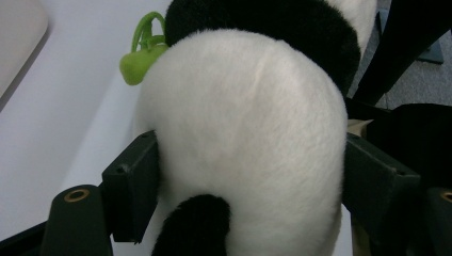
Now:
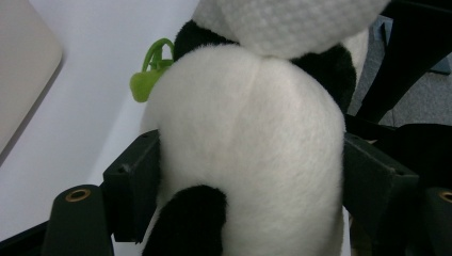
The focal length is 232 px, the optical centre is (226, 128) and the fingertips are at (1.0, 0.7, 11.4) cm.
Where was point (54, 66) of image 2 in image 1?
[41, 33]
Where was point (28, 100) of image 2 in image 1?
[12, 67]
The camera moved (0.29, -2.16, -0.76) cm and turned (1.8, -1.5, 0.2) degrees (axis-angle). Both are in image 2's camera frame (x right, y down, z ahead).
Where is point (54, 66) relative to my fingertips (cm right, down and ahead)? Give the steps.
In image 1: (41, 33)
Lens distortion: small
Corrected for the turn = (41, 33) rotated by (-1.8, 1.5, -0.2) degrees = (53, 44)
Disparity in y = 44 - 66 = -22 px
Pixels from centre = 44 - 128 = -84 px
Depth = (focal length · move down - pixels from centre · move ahead) / disparity = (232 · (-2.16) - (-84) · (-0.76)) / (-22) = (-501.12 - 63.84) / (-22) = -564.96 / (-22) = 25.7 cm
Right of the camera = (x - centre x) · depth / focal length = (54 - 226) · 25.7 / 232 = -19.1 cm
Down from the camera = (y - centre y) · depth / focal length = (66 - 128) · 25.7 / 232 = -6.9 cm
Offset = (right, down, depth) - fingertips = (-19.1, -6.9, 25.7) - (1.0, 0.7, 11.4) = (-20.1, -7.6, 14.3) cm
Would the fingertips close on that exact spot? no
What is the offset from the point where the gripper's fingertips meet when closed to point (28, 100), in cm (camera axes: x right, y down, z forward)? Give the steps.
In image 1: (12, 67)
Lens distortion: small
Corrected for the turn = (12, 67) rotated by (-1.8, 1.5, -0.2) degrees = (24, 77)
Disparity in y = 77 - 100 = -23 px
Pixels from centre = 77 - 128 = -51 px
Depth = (focal length · move down - pixels from centre · move ahead) / disparity = (232 · (-2.16) - (-51) · (-0.76)) / (-23) = (-501.12 - 38.76) / (-23) = -539.88 / (-23) = 23.5 cm
Right of the camera ≈ -20.3 cm
Down from the camera ≈ -2.8 cm
Offset = (right, down, depth) - fingertips = (-20.3, -2.8, 23.5) - (1.0, 0.7, 11.4) = (-21.3, -3.5, 12.1) cm
Would the fingertips close on that exact spot? no
